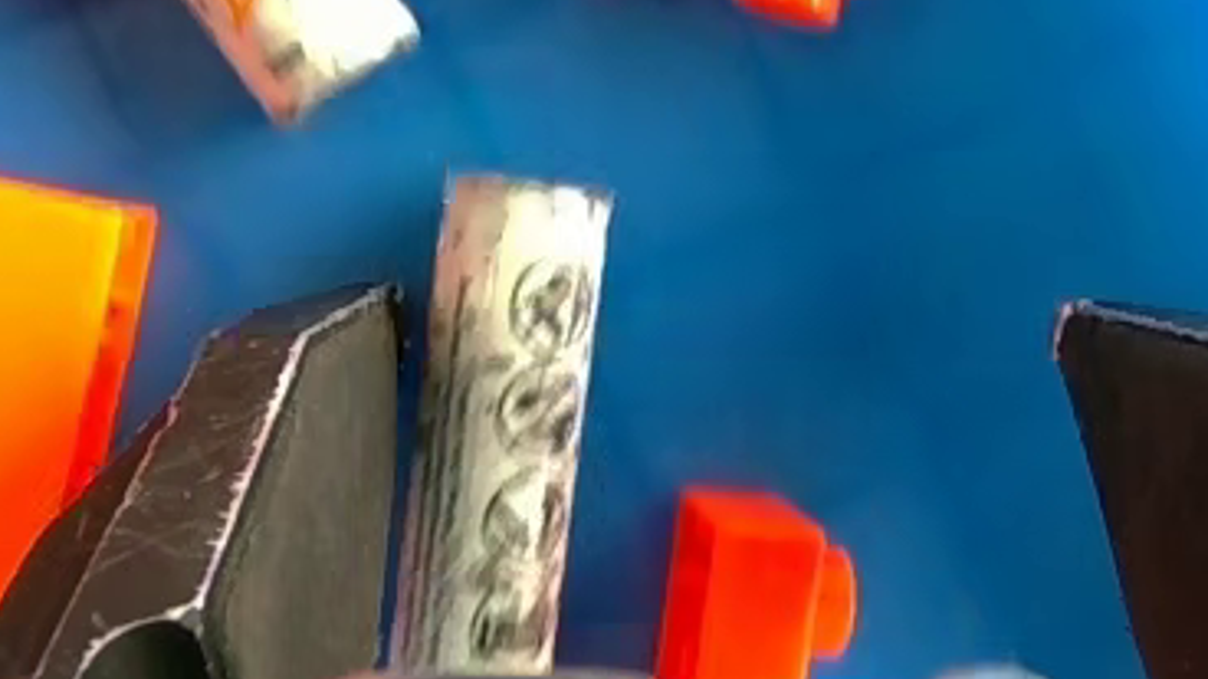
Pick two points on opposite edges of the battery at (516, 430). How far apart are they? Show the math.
Actual size ≈ 1.2 cm
Endpoints: (422, 419), (578, 438)
Size in pixels = √((578 - 422)² + (438 - 419)²) = 157 px
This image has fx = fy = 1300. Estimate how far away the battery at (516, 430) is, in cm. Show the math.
Distance from the camera = focal length × actual size / size in pixels = 1300 × 1.2 / 157 = 9.9 cm
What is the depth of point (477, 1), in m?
0.107
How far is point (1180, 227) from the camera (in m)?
0.109
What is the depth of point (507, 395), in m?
0.101
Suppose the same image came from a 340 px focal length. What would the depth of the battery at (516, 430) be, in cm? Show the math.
Distance from the camera = focal length × actual size / size in pixels = 340 × 1.2 / 157 = 2.6 cm
